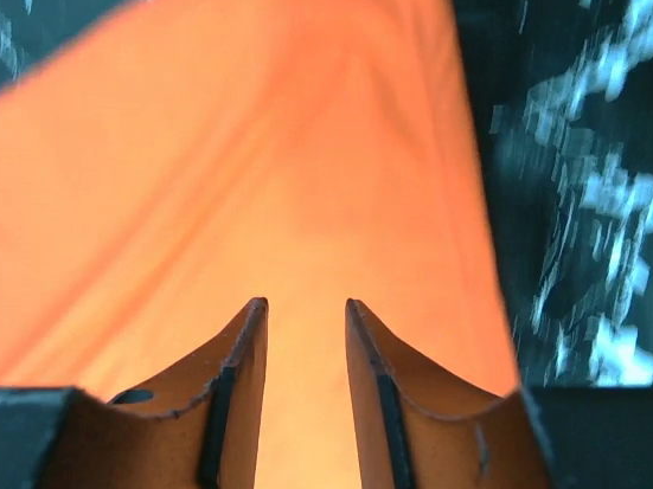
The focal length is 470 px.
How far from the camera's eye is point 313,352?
0.256 meters

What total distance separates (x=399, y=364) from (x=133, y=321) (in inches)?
9.16

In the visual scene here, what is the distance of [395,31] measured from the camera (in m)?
0.187

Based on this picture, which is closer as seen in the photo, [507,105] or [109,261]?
[507,105]

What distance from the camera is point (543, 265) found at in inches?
8.20

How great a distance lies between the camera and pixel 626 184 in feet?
0.616

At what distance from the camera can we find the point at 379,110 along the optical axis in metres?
0.200

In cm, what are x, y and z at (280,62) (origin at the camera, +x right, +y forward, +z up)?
(-2.0, 20.2, 8.0)

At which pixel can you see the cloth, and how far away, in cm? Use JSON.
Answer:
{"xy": [236, 172], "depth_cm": 22.7}

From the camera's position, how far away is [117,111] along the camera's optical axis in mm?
230

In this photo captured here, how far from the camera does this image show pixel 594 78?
0.580 ft

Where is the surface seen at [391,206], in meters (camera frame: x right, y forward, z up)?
(0.030, 0.215, 0.017)

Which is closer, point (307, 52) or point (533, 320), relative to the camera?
point (307, 52)

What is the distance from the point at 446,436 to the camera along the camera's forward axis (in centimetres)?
4.6

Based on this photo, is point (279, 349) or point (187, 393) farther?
point (279, 349)

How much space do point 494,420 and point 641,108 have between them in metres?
0.185

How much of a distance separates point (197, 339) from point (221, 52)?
0.525 feet

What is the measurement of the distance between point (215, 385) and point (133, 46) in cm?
19.3
